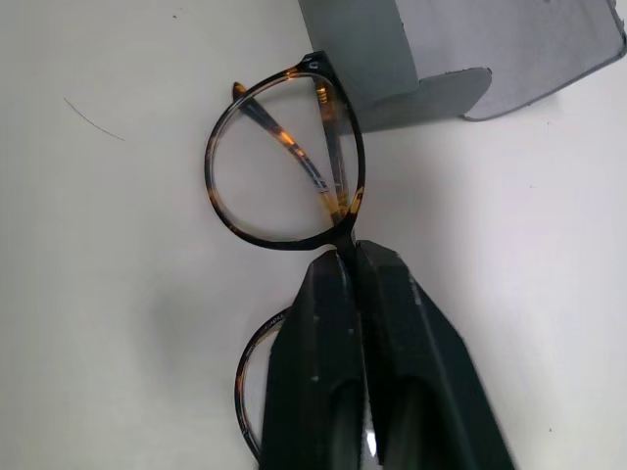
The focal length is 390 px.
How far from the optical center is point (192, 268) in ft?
0.353

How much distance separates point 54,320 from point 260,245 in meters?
0.056

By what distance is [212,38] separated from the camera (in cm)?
12.2

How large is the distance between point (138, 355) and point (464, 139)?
0.123 m

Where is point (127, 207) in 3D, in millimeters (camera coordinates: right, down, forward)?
(-50, -8, 106)

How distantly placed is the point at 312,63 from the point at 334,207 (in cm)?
4.3

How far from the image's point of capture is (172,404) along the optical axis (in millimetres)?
100

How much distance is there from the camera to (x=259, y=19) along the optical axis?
127 millimetres

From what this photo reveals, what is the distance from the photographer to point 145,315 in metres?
0.102

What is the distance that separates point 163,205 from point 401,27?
0.269 feet

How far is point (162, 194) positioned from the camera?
0.109m

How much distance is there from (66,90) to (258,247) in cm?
7.0

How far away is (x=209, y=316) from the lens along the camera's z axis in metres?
0.107

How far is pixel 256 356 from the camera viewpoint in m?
0.108

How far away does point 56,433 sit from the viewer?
0.301 feet

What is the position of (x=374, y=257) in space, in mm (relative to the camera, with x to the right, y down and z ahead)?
(14, 5, 85)

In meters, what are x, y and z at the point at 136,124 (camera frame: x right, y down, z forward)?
(-0.050, -0.032, 0.112)
